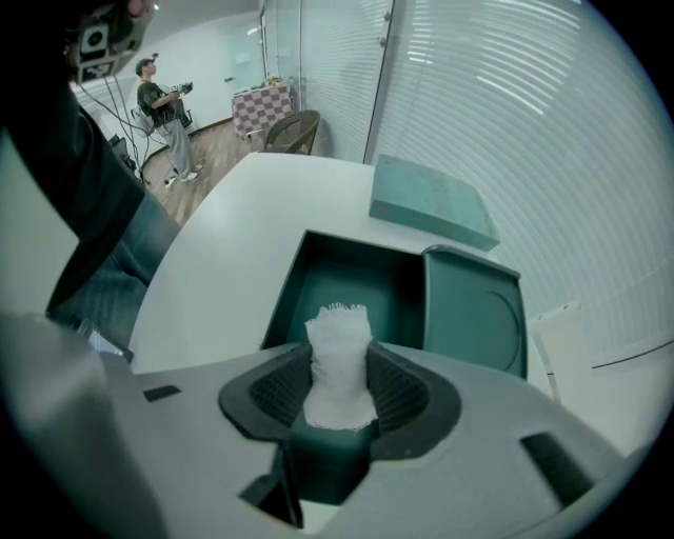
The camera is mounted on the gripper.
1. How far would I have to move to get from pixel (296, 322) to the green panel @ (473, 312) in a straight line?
7.5 inches.
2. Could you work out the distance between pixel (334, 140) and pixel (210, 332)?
47.0 inches.
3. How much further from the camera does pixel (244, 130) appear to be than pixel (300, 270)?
54.3 inches.
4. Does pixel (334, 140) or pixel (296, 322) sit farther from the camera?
Pixel (334, 140).
